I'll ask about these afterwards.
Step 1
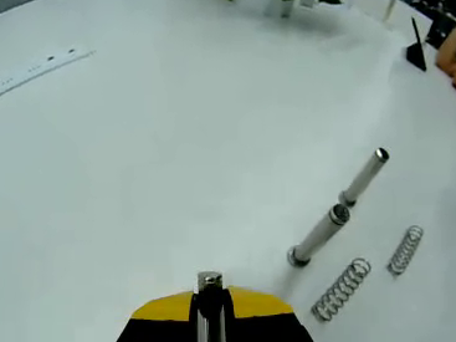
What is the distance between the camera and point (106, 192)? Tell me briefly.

Depth: 18.0 cm.

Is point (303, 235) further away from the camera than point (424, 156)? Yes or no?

no

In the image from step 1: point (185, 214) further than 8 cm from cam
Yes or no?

yes

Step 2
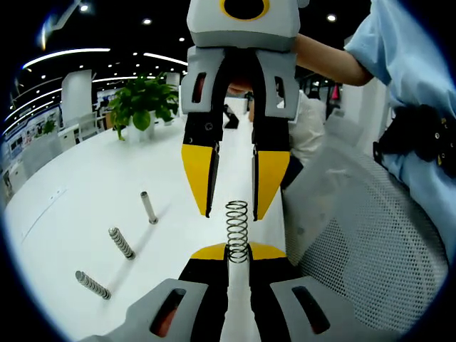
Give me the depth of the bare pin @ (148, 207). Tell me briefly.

Roughly 20.5 cm.

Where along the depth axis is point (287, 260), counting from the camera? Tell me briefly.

Maybe 7.3 cm.

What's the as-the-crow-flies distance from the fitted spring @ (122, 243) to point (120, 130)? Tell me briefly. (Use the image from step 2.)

Approximately 59.9 cm.

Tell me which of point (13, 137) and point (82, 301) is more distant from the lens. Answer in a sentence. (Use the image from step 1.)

Point (13, 137) is the farther one.

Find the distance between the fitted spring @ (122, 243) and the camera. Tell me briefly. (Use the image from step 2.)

14.1 cm from the camera.

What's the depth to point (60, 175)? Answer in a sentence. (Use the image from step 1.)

I'd estimate 18.0 cm.

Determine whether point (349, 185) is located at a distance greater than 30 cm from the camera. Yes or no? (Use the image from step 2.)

no

